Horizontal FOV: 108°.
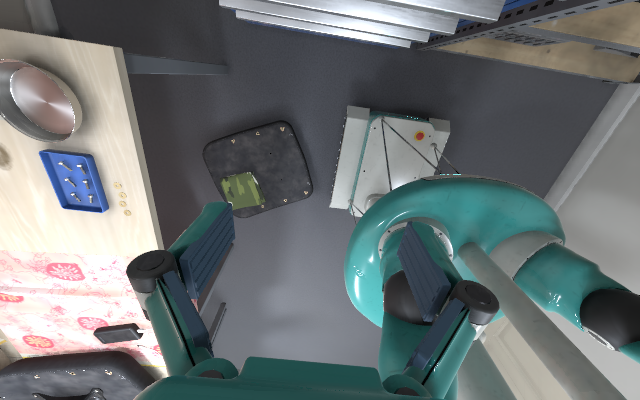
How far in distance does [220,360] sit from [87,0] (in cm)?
160.7

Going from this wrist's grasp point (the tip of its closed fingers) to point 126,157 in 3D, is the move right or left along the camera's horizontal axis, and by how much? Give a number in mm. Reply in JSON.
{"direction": "left", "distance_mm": 451}

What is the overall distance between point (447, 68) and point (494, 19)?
0.845 m

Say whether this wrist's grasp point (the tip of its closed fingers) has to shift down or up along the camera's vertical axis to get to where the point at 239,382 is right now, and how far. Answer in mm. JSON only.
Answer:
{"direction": "down", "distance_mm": 21}

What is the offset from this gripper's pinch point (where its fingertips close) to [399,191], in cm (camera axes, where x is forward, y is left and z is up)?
(40.6, -18.4, 3.6)

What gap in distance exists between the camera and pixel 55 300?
0.768m

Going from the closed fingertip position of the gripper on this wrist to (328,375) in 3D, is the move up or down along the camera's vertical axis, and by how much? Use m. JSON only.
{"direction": "down", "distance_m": 0.023}

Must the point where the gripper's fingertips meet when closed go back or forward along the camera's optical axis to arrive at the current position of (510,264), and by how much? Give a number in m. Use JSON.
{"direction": "forward", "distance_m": 0.391}

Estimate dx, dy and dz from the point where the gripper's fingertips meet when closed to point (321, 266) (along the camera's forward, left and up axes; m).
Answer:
(1.575, -0.012, -0.468)

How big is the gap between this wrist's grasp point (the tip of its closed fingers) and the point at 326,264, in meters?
1.631

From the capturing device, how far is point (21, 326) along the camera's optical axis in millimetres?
828

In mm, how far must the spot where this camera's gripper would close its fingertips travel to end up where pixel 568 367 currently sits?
443

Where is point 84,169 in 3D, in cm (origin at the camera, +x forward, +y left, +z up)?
(55.8, 55.9, 7.2)

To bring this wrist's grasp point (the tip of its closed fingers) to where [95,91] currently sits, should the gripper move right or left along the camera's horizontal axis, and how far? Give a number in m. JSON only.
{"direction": "left", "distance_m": 0.461}

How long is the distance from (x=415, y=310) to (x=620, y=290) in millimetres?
418

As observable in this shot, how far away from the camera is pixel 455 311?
0.269 feet

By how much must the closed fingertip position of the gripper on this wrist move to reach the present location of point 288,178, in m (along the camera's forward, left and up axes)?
(1.165, 0.174, 0.136)

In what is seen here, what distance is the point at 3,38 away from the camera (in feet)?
1.442

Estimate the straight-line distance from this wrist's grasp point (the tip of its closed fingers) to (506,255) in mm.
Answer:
594

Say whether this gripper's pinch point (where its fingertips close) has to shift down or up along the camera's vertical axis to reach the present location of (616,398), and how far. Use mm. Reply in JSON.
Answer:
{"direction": "down", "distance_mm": 223}
